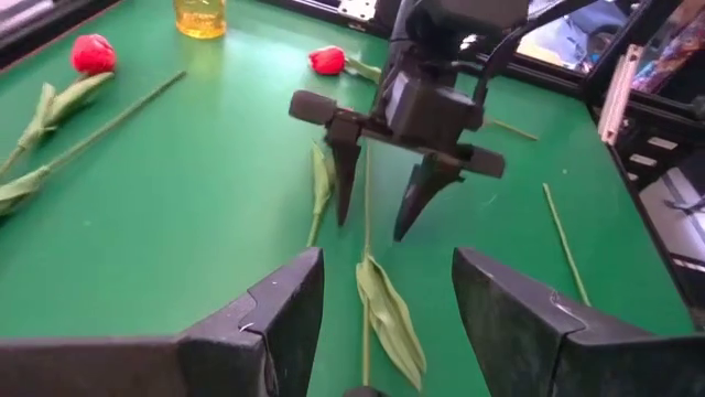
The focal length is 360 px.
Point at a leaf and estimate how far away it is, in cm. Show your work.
Position in the image: (390, 318)
Opposite edges: (361, 262), (421, 377)
Apparent size = √((421 − 361)² + (377 − 262)²) = 130 px
True size ≈ 9.4 cm
Distance = focal length × true size / apparent size = 360 × 9.4 / 130 = 26.0 cm
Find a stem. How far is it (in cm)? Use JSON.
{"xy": [67, 156], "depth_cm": 30.1}
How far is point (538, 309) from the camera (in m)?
0.07
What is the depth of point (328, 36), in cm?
54.7
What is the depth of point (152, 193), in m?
0.30
